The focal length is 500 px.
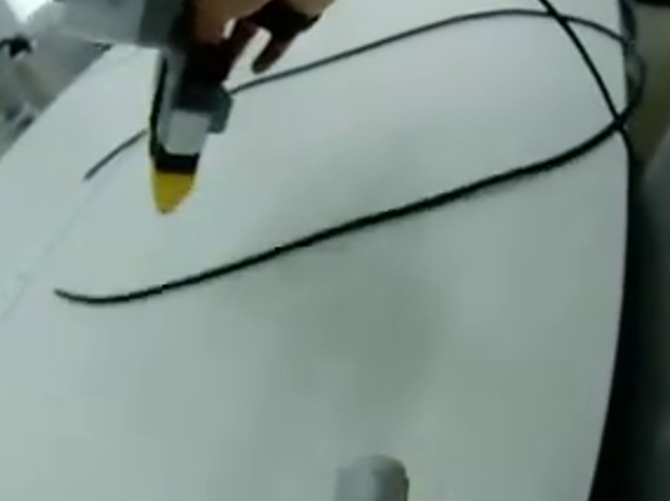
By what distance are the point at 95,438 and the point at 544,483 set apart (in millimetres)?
294

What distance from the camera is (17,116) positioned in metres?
2.070

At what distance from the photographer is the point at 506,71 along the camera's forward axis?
16.60 inches

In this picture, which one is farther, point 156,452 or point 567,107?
point 567,107

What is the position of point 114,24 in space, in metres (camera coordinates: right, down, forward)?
(-0.106, -0.110, 0.206)

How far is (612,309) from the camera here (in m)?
0.238

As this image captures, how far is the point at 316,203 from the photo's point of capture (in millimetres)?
386

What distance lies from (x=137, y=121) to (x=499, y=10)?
0.509 meters

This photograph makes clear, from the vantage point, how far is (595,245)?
268mm

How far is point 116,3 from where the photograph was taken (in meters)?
0.198

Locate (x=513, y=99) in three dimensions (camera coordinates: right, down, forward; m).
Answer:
(0.149, -0.129, 0.389)

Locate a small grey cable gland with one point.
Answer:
(367, 492)

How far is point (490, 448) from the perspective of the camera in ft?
0.712

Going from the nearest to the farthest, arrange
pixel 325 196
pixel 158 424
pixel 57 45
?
pixel 158 424
pixel 325 196
pixel 57 45

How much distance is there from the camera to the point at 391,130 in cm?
41.6

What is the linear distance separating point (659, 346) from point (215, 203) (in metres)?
0.367

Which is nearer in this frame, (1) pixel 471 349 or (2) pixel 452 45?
(1) pixel 471 349

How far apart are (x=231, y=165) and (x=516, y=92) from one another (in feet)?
0.888
